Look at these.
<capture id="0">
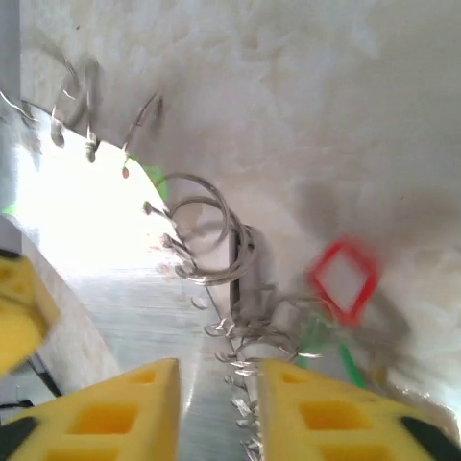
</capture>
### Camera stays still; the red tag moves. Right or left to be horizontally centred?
Left.

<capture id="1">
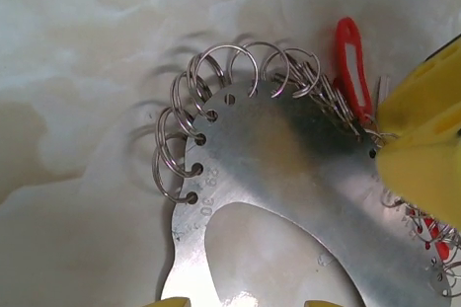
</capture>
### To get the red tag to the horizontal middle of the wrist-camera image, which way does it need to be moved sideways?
Left.

